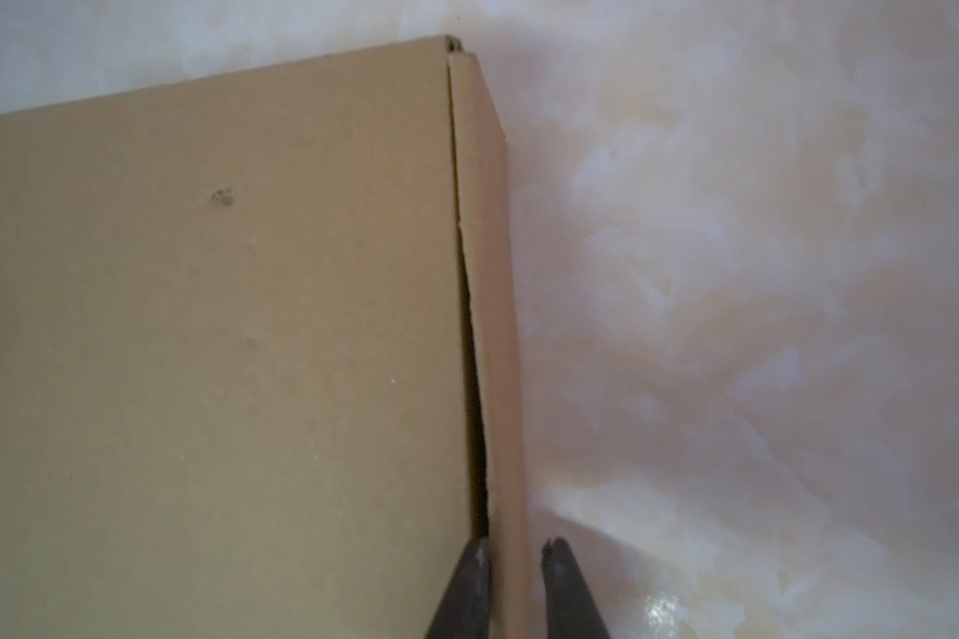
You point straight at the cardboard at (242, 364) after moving 2.6 inches left and 1.2 inches up.
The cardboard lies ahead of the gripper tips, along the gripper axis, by 1.2 inches.
